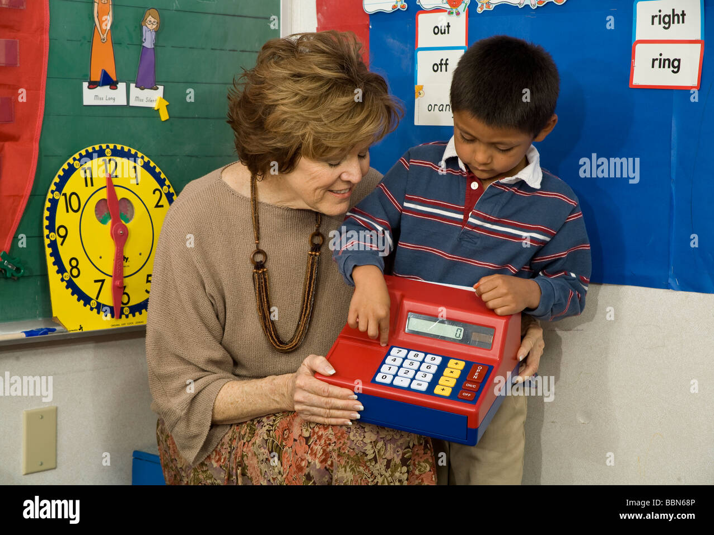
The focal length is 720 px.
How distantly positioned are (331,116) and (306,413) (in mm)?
486

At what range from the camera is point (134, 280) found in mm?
1528

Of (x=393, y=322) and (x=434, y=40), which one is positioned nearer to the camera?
(x=393, y=322)

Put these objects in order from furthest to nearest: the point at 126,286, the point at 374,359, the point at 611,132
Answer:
the point at 126,286 > the point at 611,132 > the point at 374,359

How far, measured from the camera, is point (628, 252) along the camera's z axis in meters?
1.30

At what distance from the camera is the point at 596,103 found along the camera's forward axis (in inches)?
51.0

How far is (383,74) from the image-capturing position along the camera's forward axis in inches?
62.2

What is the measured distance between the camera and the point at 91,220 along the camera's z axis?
1.45 metres

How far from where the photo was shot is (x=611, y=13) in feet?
4.15

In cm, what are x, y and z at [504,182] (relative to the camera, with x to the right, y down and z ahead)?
(25, -14, 120)

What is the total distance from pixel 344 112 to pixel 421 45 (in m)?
0.40

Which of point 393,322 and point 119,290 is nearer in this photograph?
point 393,322

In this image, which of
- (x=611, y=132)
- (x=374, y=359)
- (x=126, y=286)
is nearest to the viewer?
(x=374, y=359)

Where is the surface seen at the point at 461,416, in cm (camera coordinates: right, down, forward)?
(14, 20, 97)

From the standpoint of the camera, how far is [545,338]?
1.42m

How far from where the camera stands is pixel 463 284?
1225 mm

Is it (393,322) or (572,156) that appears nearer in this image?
(393,322)

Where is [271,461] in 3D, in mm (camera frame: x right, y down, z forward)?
(-139, 316, 1173)

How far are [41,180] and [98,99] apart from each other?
0.20 metres

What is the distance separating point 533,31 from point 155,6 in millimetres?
777

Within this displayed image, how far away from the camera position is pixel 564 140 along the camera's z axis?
1.34m

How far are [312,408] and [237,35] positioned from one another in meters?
0.96

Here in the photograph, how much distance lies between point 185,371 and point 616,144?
87 cm
